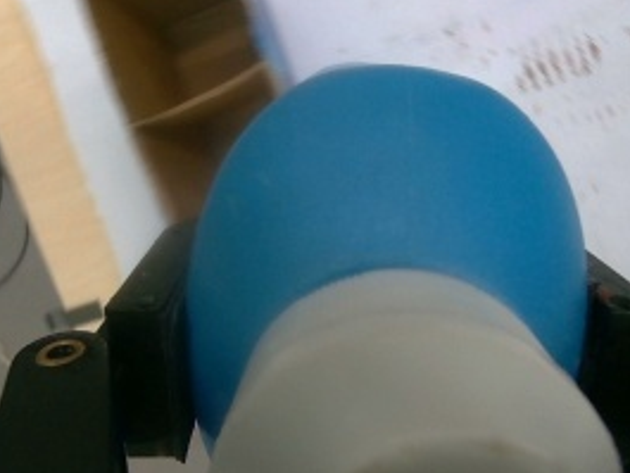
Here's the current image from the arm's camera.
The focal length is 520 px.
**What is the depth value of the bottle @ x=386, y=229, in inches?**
2.7

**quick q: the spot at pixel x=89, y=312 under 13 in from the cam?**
no

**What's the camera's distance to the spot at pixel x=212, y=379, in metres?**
0.077

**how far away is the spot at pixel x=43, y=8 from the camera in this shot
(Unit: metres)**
0.494

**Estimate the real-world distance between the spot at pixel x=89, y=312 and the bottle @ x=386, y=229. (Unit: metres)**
0.565

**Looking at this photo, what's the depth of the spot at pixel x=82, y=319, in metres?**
0.568

